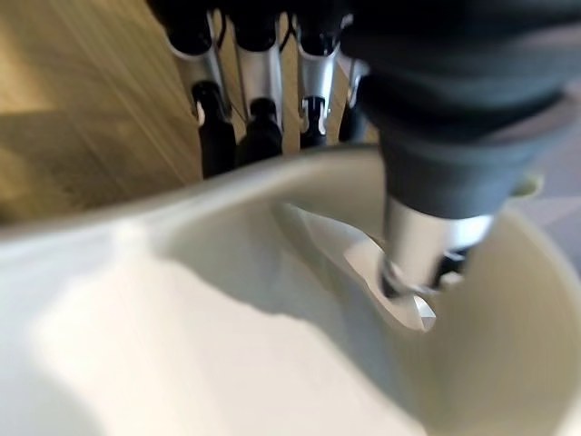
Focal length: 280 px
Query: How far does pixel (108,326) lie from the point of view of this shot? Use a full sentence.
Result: Relative to the camera, pixel (108,326) sits at a depth of 10.7 cm.
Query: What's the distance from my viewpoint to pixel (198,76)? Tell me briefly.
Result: The distance between the lens and pixel (198,76) is 11.4 cm.
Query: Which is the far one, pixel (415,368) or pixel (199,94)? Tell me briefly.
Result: For pixel (415,368) versus pixel (199,94), the deeper object is pixel (415,368).
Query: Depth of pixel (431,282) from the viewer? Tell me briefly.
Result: The image puts pixel (431,282) at a depth of 9.4 cm.
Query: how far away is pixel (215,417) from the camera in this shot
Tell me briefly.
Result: Pixel (215,417) sits 11.4 cm from the camera.
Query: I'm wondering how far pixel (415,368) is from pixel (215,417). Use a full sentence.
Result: Measured in 3D, the distance from pixel (215,417) to pixel (415,368) is 9.9 cm.
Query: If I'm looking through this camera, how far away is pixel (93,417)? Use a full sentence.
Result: In this image, the depth of pixel (93,417) is roughly 9.5 cm.
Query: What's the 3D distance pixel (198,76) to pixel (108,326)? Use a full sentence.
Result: Measured point to point, pixel (198,76) and pixel (108,326) are 10.3 cm apart.
